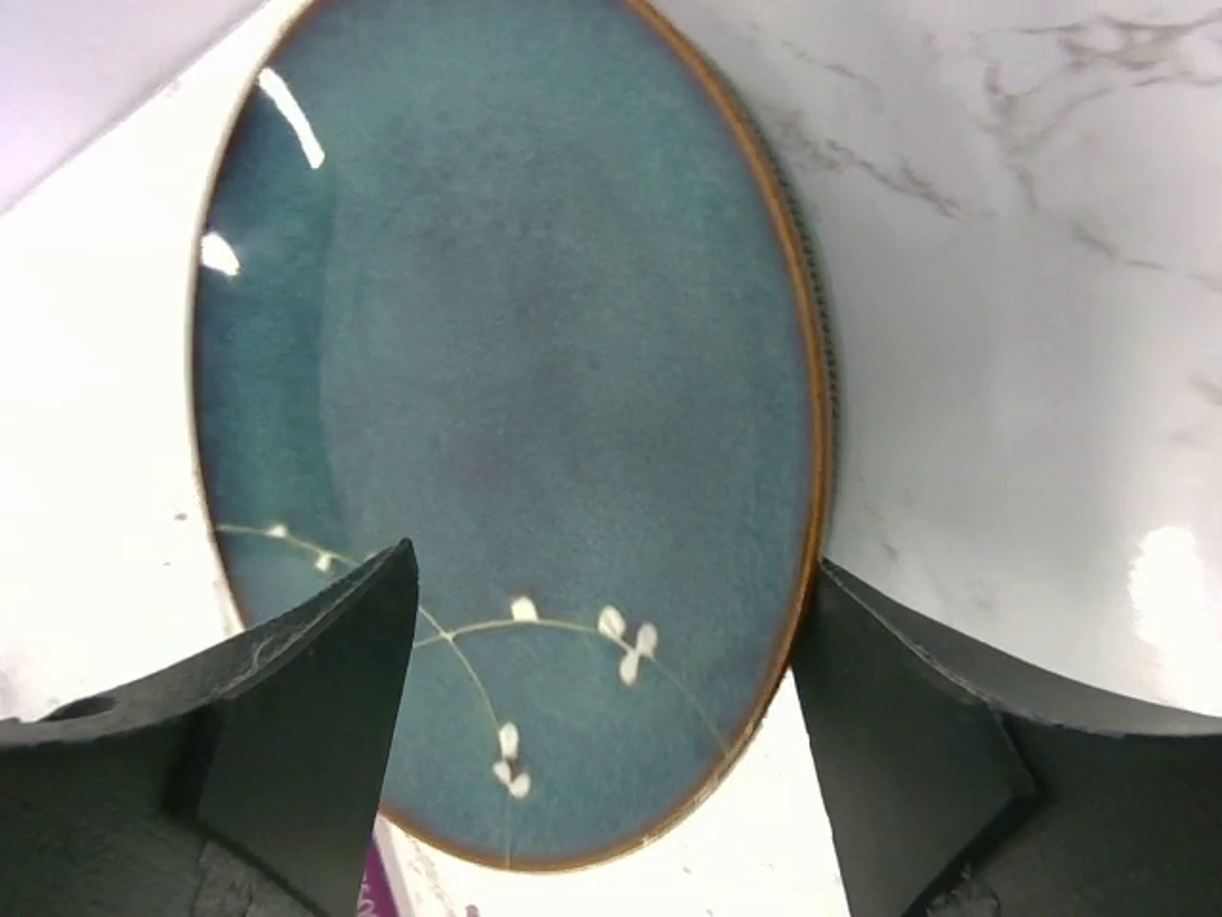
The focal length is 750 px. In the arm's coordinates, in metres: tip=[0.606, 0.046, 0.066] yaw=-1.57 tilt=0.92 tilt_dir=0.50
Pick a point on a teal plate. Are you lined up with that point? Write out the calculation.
Teal plate: pixel (518, 383)
Going straight down, the gripper lands at: (685, 531)
Offset right in the image ≈ -0.050 m
Offset up in the image ≈ 0.036 m
Image right, in the arm's axes = (cos(yaw), sin(yaw)) = (cos(-1.57), sin(-1.57)) = (0.001, -1.000)
Image up, in the arm's axes = (-sin(yaw), cos(yaw)) = (1.000, 0.001)
Move = offset right × image right + offset up × image up = -0.050 × (0.001, -1.000) + 0.036 × (1.000, 0.001) = (0.036, 0.050) m
Goal = tip + move = (0.606, 0.046) + (0.036, 0.050) = (0.642, 0.096) m
Length of the move = √(0.036² + 0.050²) = 0.062 m
Lined up (within 0.02 m)? 0.062 ≥ 0.02, so no
